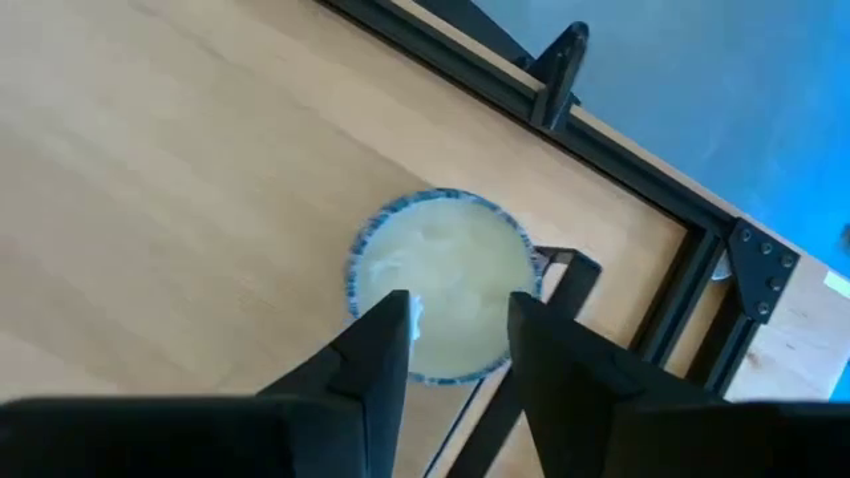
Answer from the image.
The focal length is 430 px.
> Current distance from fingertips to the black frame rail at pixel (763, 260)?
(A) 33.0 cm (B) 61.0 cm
A
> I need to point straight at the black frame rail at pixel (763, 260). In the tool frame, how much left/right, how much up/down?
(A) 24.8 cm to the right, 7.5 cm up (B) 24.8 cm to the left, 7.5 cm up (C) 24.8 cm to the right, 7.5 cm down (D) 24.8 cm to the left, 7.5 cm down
C
